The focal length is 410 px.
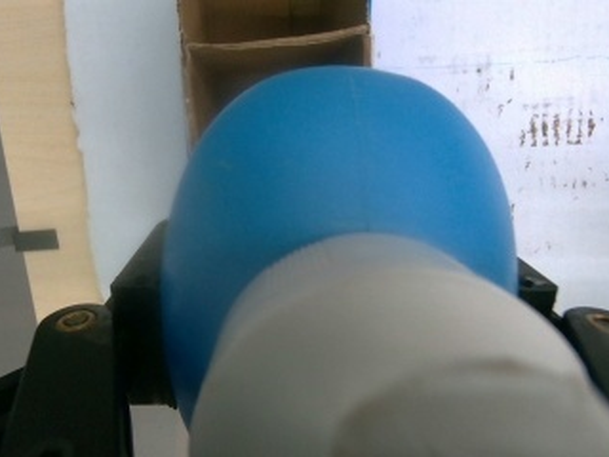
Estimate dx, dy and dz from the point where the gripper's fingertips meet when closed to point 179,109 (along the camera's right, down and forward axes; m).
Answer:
(-0.117, -0.119, 0.265)

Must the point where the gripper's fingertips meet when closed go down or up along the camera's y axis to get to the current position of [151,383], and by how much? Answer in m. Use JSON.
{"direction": "down", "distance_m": 0.029}

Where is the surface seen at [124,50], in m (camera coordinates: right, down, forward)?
(-0.164, -0.162, 0.363)

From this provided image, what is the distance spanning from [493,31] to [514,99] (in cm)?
6.5

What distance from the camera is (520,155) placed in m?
0.414

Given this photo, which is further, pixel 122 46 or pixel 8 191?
pixel 8 191

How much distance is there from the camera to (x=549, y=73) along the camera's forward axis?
1.310 feet

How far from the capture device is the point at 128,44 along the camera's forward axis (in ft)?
1.188

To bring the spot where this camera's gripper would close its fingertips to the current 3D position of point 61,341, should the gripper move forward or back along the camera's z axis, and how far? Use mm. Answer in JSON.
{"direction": "back", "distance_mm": 39}

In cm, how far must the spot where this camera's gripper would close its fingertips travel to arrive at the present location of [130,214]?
33.3

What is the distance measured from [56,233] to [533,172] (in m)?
0.482

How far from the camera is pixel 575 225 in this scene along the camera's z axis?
438mm

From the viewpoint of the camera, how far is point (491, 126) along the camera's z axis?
0.405 metres

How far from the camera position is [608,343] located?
80 mm

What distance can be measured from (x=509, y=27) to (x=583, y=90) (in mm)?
95

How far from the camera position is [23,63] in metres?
0.364

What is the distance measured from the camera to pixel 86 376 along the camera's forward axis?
67 mm

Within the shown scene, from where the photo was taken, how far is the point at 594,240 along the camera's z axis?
17.49 inches

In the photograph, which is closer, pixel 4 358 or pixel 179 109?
pixel 179 109

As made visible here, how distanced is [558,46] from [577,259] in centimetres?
21.1

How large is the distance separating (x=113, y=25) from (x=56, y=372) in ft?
1.245

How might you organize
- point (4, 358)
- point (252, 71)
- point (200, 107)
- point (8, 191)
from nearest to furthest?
point (200, 107) < point (252, 71) < point (8, 191) < point (4, 358)

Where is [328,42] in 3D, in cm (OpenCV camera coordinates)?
(1.2, -10.0, 22.4)

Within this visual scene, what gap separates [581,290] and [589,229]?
0.066 m

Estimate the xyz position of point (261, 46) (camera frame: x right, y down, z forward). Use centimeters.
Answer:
(-2.3, -9.7, 21.9)

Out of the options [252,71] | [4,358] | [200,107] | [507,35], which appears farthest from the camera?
[4,358]
